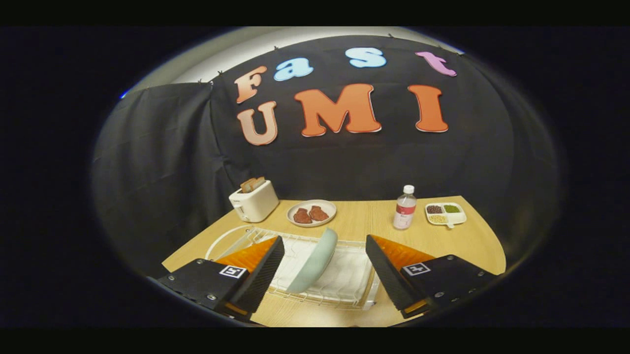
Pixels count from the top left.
Where in the image do you see a white toaster, and how far from the camera (in inches)? x=254, y=200, 22.8 inches
Depth to the spot at x=289, y=179, please. In inches, please. approximately 30.1 inches
